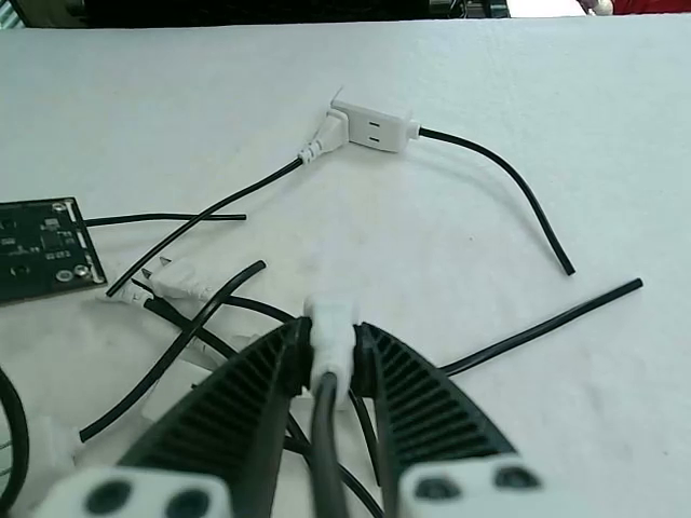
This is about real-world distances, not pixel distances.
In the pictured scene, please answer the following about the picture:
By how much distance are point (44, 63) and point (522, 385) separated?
400mm

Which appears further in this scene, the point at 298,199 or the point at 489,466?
the point at 298,199

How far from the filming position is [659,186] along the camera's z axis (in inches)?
11.24

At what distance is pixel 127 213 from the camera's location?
287 mm

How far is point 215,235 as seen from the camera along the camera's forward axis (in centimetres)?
27.5

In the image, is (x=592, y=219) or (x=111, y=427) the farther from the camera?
(x=592, y=219)

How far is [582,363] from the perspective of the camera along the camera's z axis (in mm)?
230

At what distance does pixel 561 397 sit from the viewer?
222 mm

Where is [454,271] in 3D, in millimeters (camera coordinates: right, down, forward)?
(52, 6, 258)

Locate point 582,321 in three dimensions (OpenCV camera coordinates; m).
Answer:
(0.112, 0.030, 0.241)

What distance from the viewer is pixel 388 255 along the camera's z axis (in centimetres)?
26.4

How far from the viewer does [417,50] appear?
36.1cm

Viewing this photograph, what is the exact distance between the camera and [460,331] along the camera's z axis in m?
0.24

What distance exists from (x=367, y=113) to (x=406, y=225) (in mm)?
67

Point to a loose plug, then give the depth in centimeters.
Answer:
(329, 351), 12.4 centimeters

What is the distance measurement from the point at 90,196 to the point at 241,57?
0.495 ft

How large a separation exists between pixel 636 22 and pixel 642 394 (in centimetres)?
30.0

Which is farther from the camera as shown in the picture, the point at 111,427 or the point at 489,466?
the point at 111,427
